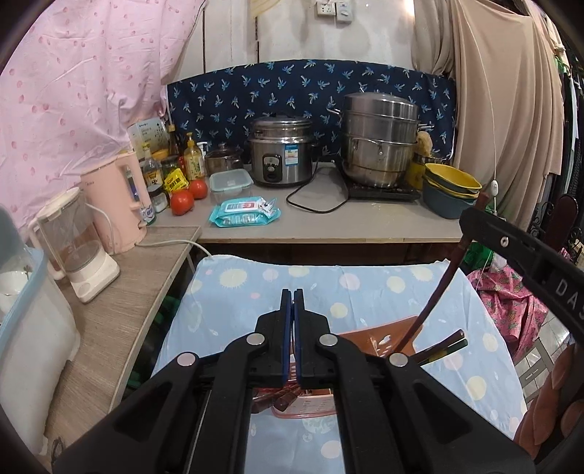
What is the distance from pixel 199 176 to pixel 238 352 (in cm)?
95.9

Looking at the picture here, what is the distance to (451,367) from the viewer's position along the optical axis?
27.8 cm

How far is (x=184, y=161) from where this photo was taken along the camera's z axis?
0.86 meters

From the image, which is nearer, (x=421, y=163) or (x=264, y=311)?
(x=264, y=311)

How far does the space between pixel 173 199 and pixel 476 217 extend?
77.5cm

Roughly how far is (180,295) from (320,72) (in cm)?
100.7

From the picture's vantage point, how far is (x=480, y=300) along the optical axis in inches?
15.57

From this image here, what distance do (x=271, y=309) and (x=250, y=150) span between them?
617mm

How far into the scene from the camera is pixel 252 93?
2.841 ft

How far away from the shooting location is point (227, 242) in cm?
59.0

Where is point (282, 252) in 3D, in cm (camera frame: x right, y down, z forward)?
(-2.9, 4.4, 62.6)

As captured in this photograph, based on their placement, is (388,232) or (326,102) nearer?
(388,232)

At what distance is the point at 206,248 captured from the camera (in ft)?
1.98

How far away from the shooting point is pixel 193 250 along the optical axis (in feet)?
2.00

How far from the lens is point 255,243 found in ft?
1.93

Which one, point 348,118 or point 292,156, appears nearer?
point 348,118

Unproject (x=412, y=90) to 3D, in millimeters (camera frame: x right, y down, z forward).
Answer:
(578, -704, 802)

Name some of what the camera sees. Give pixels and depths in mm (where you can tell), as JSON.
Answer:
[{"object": "side shelf", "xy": [120, 292], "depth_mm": 372}, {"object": "counter", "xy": [365, 222], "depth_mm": 635}, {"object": "glass jug", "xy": [73, 241]}, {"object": "pink kettle", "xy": [117, 204], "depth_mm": 436}, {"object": "rice cooker", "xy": [280, 153], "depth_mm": 748}]
